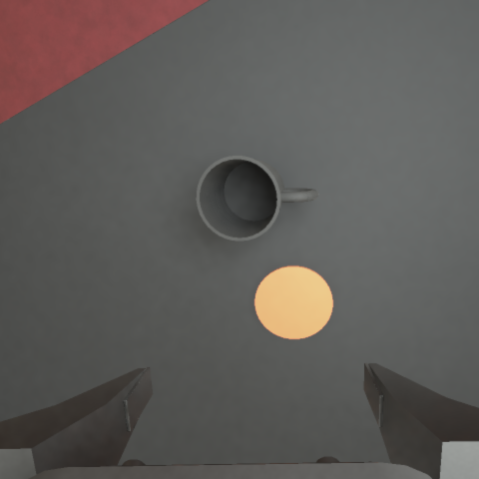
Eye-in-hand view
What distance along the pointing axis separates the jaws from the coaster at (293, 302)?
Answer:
About 11.1 inches.
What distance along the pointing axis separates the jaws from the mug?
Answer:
About 11.0 inches.
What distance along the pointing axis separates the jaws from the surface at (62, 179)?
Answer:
About 11.6 inches.
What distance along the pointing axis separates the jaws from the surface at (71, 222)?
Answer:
About 11.7 inches.
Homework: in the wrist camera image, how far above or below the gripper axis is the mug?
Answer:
2.0 inches up.
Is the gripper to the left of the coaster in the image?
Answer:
Yes.
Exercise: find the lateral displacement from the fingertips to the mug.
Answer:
1.4 inches to the left.
